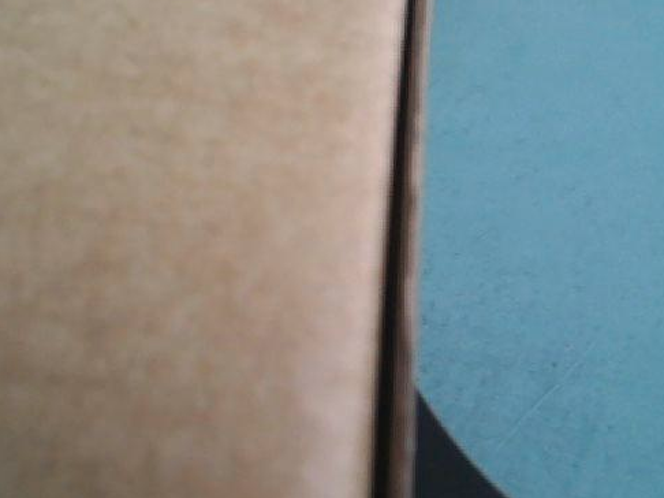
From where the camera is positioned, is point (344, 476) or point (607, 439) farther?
point (607, 439)

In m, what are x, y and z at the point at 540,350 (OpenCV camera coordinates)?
(0.082, 0.040, 0.266)

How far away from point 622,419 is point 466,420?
0.201 feet

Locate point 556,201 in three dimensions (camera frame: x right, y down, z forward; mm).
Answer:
(95, -20, 283)

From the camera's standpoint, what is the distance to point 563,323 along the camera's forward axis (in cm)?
27.0

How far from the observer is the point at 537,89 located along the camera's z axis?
295 millimetres

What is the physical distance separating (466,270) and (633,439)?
0.294ft

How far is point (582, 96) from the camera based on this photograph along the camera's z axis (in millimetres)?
296

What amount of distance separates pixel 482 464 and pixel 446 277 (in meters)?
0.072

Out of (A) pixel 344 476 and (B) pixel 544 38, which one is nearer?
(A) pixel 344 476

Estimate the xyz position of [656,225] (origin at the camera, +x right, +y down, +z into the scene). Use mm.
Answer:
(136, -10, 283)

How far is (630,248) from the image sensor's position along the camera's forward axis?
280mm

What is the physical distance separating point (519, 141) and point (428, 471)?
0.228 meters

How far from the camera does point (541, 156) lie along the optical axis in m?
0.287

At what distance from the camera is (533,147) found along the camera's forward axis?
0.944ft

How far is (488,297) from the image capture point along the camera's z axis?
0.887 feet

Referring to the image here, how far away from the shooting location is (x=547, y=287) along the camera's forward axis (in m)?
0.273

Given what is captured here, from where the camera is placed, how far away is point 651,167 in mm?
289

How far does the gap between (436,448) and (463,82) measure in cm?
23.1

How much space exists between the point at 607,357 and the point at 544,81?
0.121 metres

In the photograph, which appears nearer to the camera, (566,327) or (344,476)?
(344,476)
